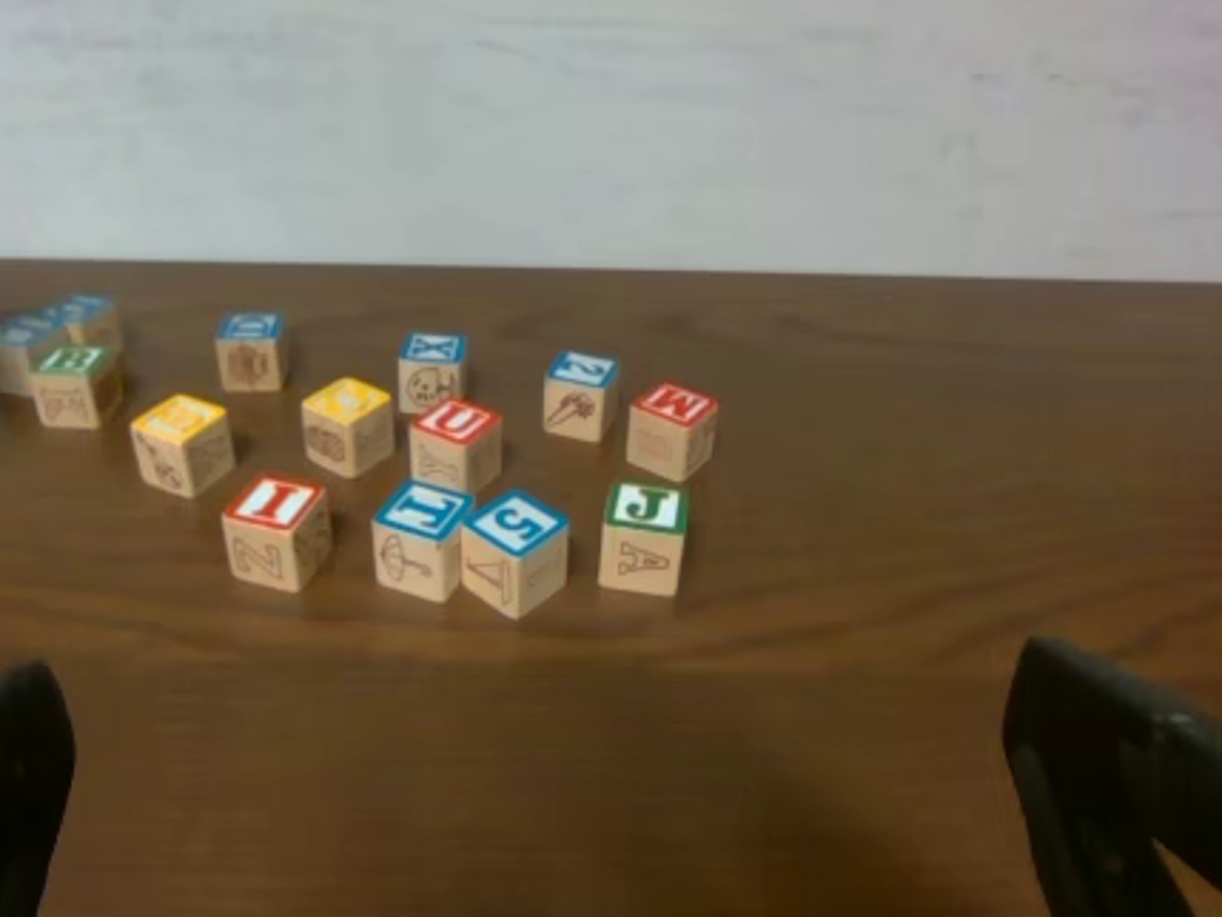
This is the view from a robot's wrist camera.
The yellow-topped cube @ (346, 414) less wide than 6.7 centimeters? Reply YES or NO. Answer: YES
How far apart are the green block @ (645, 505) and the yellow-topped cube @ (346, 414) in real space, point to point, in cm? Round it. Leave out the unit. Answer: 14
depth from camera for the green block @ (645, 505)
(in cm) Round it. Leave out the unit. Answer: 35
